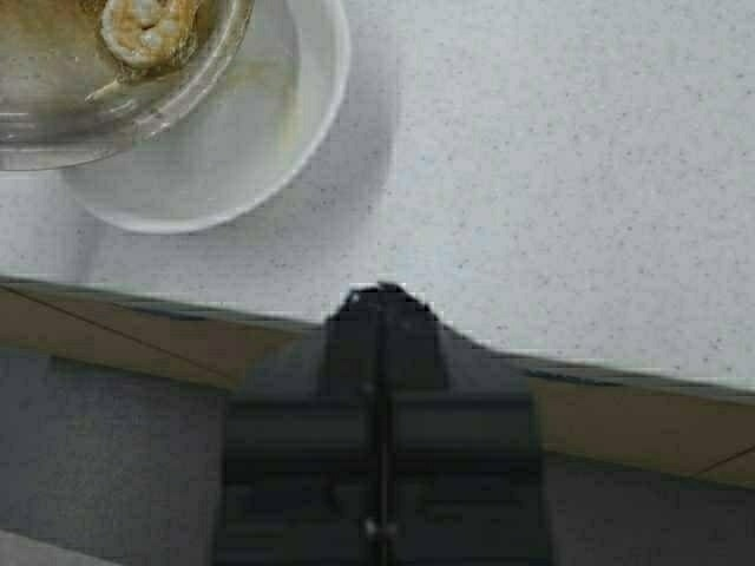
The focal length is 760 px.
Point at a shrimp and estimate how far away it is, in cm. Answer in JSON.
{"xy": [145, 32], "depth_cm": 33.6}
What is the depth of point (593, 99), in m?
0.343
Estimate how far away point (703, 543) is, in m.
1.161
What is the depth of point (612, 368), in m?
0.313
